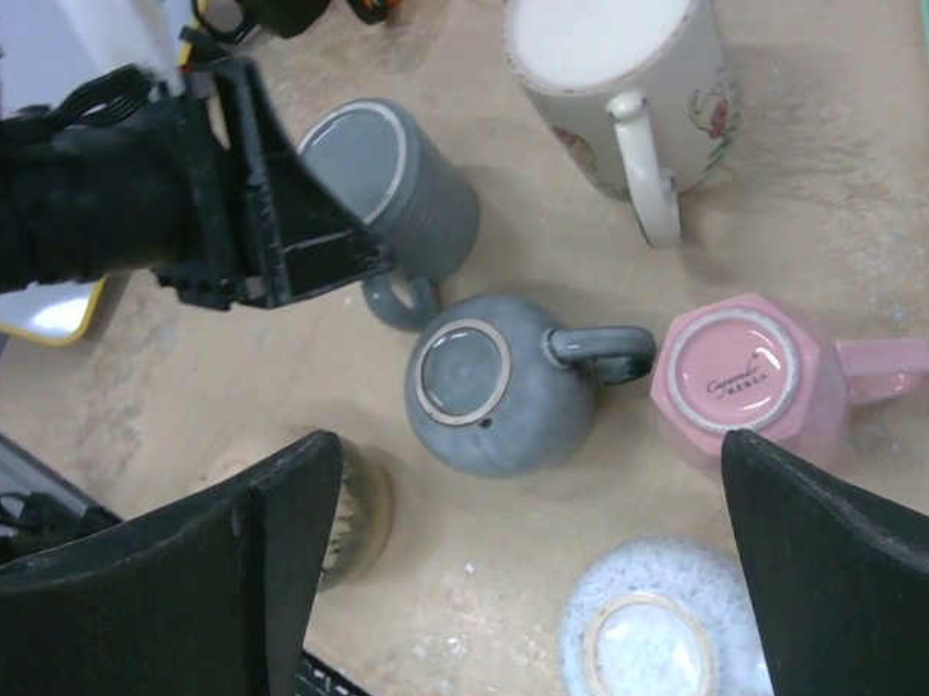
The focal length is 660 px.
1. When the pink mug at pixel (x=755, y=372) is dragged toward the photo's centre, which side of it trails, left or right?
Right
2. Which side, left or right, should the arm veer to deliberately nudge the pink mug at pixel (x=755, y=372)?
Right
